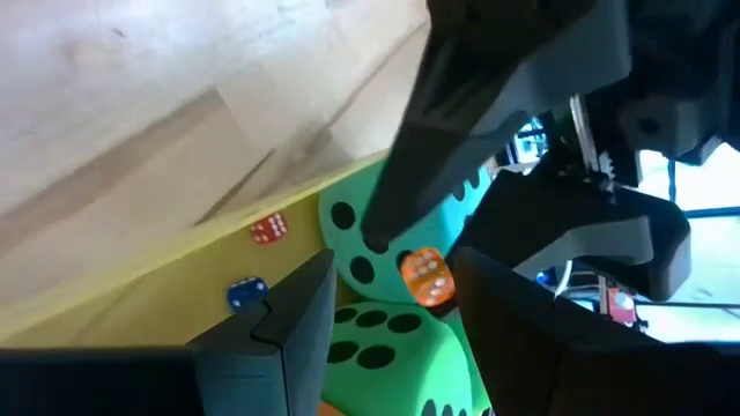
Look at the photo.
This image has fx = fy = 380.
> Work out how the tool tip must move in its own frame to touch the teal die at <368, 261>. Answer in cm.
1.0 cm left; 4.7 cm down; 9.3 cm forward
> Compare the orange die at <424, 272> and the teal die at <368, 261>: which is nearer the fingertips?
the orange die
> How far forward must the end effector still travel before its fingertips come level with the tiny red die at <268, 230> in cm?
8.2 cm
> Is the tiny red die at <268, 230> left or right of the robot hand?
left
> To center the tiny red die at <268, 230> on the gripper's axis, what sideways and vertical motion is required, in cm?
6.1 cm left; 2.3 cm down
